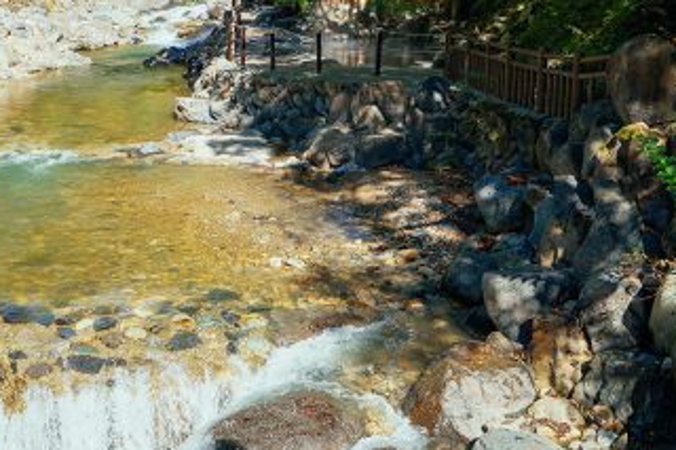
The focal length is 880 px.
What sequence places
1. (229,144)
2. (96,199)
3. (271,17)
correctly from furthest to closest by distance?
1. (271,17)
2. (229,144)
3. (96,199)

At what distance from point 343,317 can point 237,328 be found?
1541mm

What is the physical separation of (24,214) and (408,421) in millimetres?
9052

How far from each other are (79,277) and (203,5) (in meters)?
40.5

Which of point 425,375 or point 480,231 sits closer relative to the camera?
point 425,375

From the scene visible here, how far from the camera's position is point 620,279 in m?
11.2

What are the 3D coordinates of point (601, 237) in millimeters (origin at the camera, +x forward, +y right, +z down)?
(12132, 3403, 147)

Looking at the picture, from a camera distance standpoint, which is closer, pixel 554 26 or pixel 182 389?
pixel 182 389

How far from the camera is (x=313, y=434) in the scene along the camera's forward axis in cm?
978

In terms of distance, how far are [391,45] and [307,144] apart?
7.47m

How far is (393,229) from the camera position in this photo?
16.0m

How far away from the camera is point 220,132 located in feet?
77.2

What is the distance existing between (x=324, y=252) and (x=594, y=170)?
173 inches

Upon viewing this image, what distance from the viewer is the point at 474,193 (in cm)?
1686

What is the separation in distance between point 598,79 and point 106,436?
10.0 meters

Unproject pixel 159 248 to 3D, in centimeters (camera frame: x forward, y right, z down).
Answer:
(1461, -302, 40)

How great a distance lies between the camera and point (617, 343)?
1070 centimetres

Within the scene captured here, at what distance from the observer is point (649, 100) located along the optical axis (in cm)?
1362

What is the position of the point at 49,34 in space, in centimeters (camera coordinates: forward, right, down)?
(3769, -1292, -853)

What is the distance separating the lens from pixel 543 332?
11.1m

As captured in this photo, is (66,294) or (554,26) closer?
(66,294)

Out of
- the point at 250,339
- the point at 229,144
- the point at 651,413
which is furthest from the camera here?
the point at 229,144

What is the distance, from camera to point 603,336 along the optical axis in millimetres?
10792
